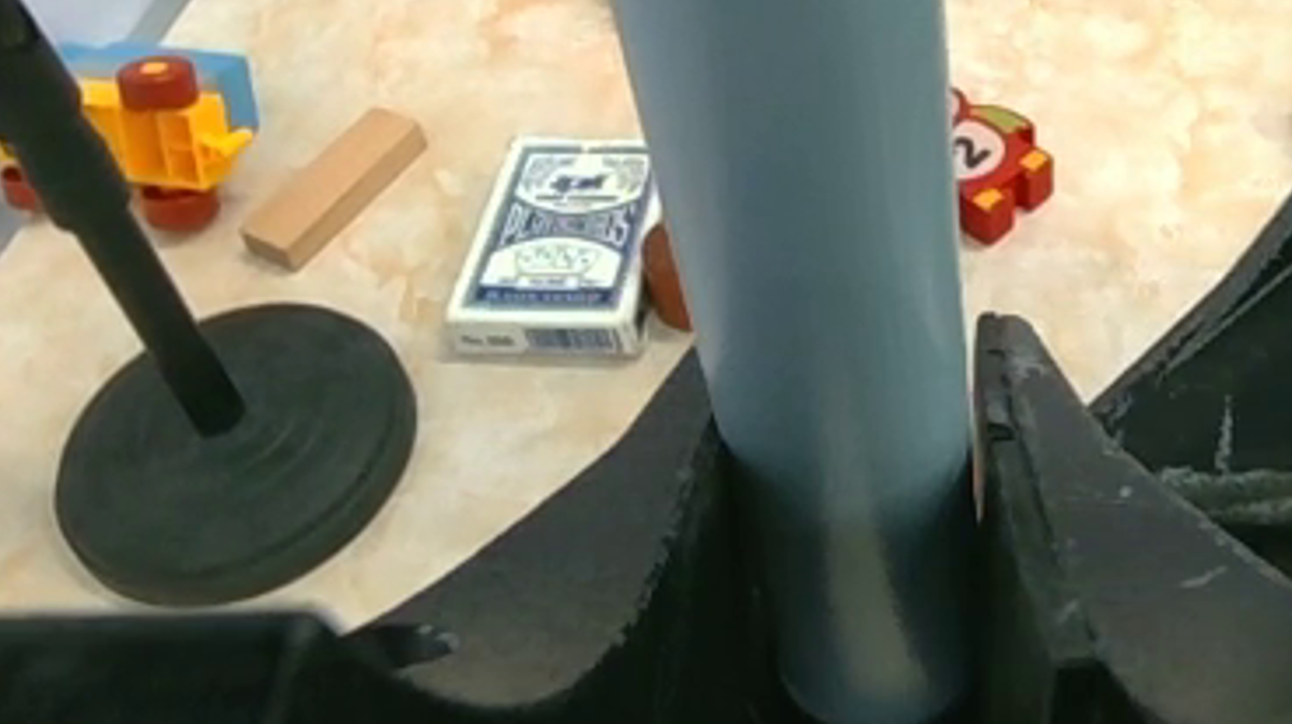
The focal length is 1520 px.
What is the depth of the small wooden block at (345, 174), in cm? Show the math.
Physical size ≈ 7.5 cm
Opposite edges: (263, 253), (405, 118)
Size in the image = √((405 − 263)² + (253 − 118)²) = 196 px
Depth = focal length × physical size ÷ size in the image = 1520 × 7.5 ÷ 196 = 58.2 cm
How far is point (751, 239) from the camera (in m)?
0.088
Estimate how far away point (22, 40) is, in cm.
37.6
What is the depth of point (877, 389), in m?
0.097
